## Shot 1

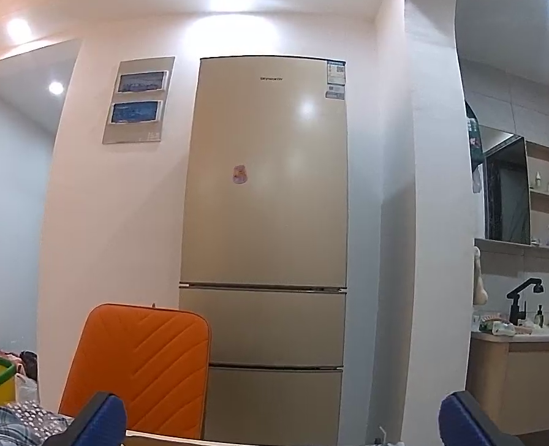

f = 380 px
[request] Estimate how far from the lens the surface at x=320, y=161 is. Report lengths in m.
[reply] 1.20 m
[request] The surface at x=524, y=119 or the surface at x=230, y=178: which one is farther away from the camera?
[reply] the surface at x=524, y=119
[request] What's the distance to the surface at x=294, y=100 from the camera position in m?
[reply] 1.24 m
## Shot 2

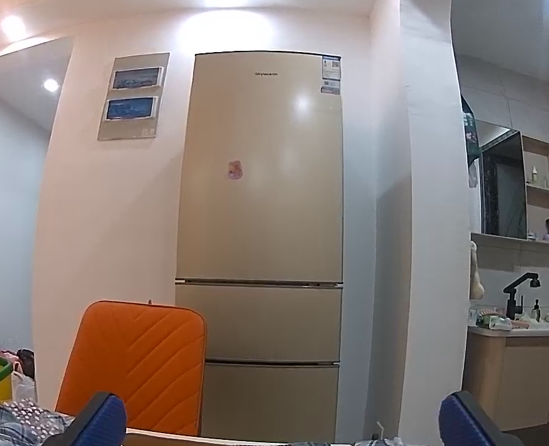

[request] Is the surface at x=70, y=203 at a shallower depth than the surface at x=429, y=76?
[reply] no
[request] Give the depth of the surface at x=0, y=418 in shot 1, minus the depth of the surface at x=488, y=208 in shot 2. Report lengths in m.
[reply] -1.29 m
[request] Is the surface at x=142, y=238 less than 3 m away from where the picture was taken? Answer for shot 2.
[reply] yes
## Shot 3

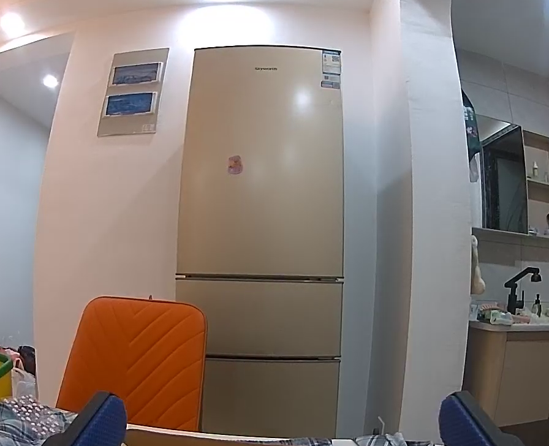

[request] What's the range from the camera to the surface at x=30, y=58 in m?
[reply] 2.10 m
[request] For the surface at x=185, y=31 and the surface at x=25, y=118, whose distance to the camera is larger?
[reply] the surface at x=25, y=118
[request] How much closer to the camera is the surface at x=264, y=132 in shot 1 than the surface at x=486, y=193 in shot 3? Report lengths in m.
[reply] 0.43 m
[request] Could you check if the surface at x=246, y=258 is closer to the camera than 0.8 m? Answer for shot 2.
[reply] no
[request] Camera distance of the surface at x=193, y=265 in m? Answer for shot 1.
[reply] 1.14 m
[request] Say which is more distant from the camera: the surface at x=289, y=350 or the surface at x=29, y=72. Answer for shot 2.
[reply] the surface at x=29, y=72
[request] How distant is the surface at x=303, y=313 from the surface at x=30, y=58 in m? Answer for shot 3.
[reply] 2.56 m
